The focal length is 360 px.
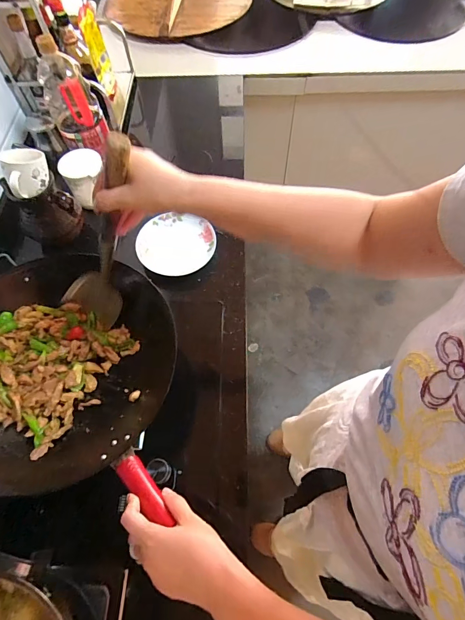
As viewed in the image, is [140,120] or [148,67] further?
[140,120]

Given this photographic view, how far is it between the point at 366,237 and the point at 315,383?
1.188m

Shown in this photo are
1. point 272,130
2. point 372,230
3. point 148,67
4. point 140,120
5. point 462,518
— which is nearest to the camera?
point 462,518

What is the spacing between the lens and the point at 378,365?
5.115 feet

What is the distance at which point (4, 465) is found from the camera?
485 millimetres

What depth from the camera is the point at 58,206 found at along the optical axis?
2.500 feet

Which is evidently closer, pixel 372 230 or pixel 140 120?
pixel 372 230

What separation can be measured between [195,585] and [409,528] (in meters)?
0.220

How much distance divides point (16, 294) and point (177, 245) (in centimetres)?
33.7

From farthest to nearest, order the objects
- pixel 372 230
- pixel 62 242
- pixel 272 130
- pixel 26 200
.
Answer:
pixel 272 130 > pixel 62 242 > pixel 26 200 > pixel 372 230

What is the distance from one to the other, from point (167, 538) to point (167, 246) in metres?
0.582

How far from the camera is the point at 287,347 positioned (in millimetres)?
1555

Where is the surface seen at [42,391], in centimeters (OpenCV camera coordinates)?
(-29.9, 12.9, 56.0)

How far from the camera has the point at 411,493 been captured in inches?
10.15

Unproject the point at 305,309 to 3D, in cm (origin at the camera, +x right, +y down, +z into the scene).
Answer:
(33.3, -0.1, 161.9)

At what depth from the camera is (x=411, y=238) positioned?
37.4cm

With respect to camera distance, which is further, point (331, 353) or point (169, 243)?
point (331, 353)

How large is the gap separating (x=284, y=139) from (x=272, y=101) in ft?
0.885

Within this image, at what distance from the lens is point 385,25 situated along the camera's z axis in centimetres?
123.9

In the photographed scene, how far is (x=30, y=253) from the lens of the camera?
81.1cm

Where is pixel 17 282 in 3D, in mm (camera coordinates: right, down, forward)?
(-372, -47, 616)

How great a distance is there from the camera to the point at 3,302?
0.613m

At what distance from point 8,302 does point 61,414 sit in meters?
0.218
